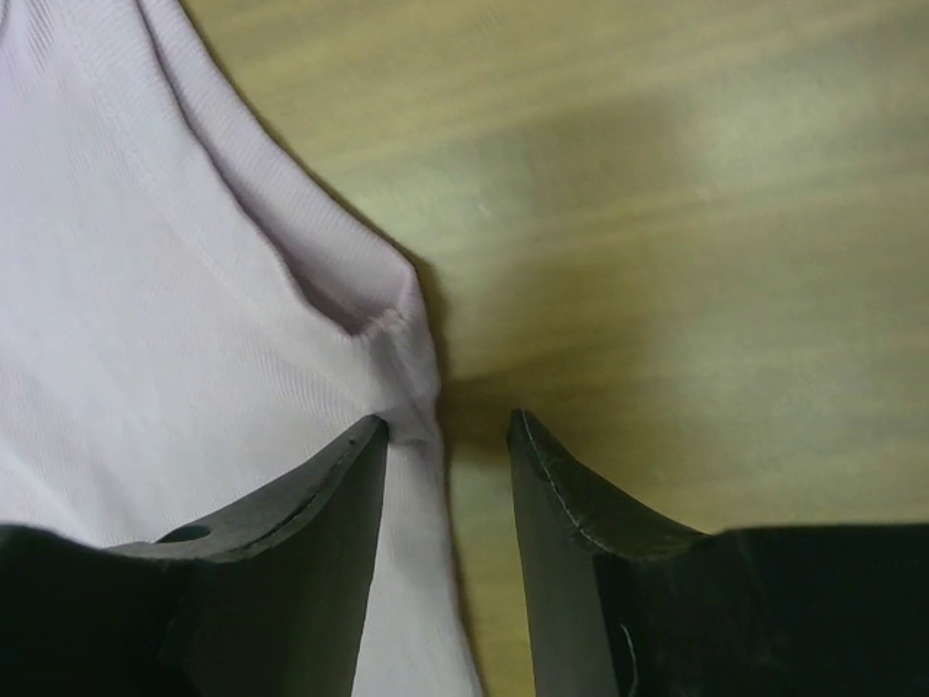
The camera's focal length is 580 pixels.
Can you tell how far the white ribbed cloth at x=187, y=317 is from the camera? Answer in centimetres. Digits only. 16.6
